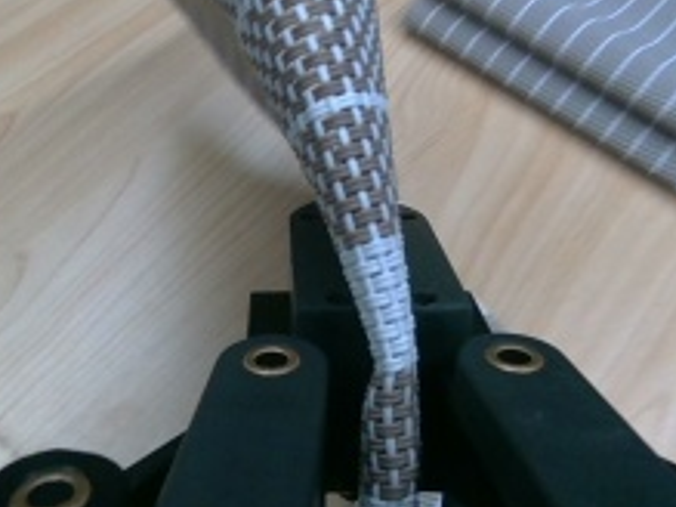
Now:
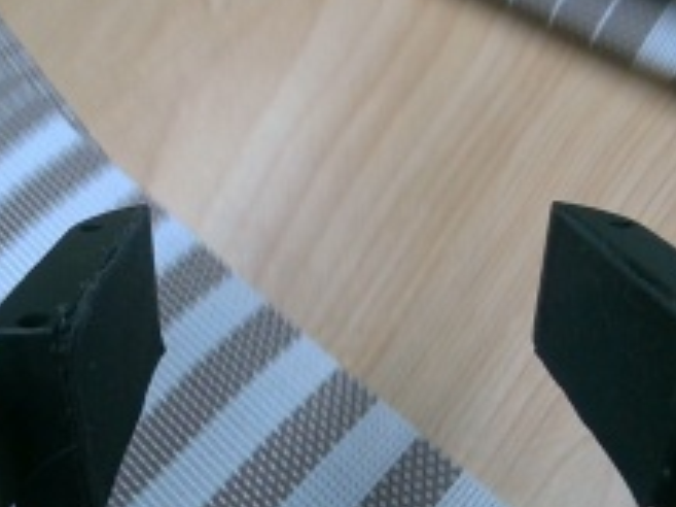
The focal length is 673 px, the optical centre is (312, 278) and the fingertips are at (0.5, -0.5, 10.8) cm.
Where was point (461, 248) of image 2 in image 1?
[574, 294]
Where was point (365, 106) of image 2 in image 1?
[510, 201]
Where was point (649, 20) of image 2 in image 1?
out of view
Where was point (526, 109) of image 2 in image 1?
[609, 212]
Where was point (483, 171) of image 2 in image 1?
[583, 248]
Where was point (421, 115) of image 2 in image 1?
[545, 209]
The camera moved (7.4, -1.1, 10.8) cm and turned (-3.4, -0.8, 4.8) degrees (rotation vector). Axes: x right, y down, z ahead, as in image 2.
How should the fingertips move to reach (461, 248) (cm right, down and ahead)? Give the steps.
Match in image 1: (574, 294)
Lens distortion: small
Corrected for the turn = (574, 294) rotated by (3.4, 0.8, -4.8) degrees = (584, 232)
Shift in x = 584 - 461 = 123 px
Pixels from centre = 584 - 312 = 272 px
Depth = (focal length * move right - pixels from centre * move ahead) / shift = (673 * 7.4 - 272 * 10.8) / 123 = (4980.2 - 2937.6) / 123 = 2042.6 / 123 = 16.6 cm
Right of the camera = (x - centre x) * depth / focal length = (461 - 312) * 16.6 / 673 = 3.7 cm
Down from the camera = (y - centre y) * depth / focal length = (248 - 278) * 16.6 / 673 = -0.7 cm
From the fingertips = (right, down, depth) - fingertips = (3.7, -0.7, 16.6) - (0.5, -0.5, 10.8) = (3.2, -0.2, 5.8) cm
Between the fingers? no
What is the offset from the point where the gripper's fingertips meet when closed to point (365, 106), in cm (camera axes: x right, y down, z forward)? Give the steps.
Match in image 1: (510, 201)
Lens distortion: small
Corrected for the turn = (510, 201) rotated by (3.4, 0.8, -4.8) degrees = (513, 143)
Shift in x = 513 - 365 = 148 px
Pixels from centre = 513 - 312 = 201 px
Depth = (focal length * move right - pixels from centre * move ahead) / shift = (673 * 7.4 - 201 * 10.8) / 148 = (4980.2 - 2170.8) / 148 = 2809.4 / 148 = 19.0 cm
Right of the camera = (x - centre x) * depth / focal length = (365 - 312) * 19.0 / 673 = 1.5 cm
Down from the camera = (y - centre y) * depth / focal length = (106 - 278) * 19.0 / 673 = -4.9 cm
From the fingertips = (right, down, depth) - fingertips = (1.5, -4.9, 19.0) - (0.5, -0.5, 10.8) = (1.0, -4.4, 8.2) cm
Between the fingers? no
